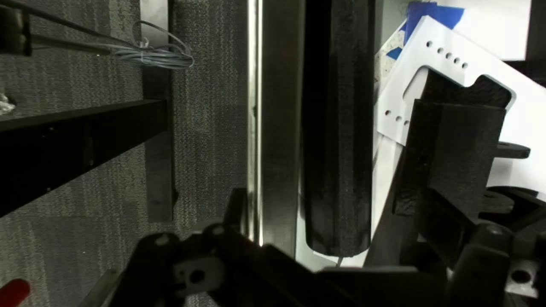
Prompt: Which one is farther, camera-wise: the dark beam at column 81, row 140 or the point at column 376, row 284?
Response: the dark beam at column 81, row 140

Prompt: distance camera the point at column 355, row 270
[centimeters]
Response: 9.6 cm

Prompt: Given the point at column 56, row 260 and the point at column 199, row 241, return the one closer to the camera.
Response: the point at column 199, row 241

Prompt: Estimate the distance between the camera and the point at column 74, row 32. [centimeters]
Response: 81.7 cm

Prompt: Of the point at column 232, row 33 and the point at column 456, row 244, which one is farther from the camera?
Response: the point at column 232, row 33

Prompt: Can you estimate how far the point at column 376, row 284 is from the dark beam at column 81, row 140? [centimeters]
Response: 44.2 cm

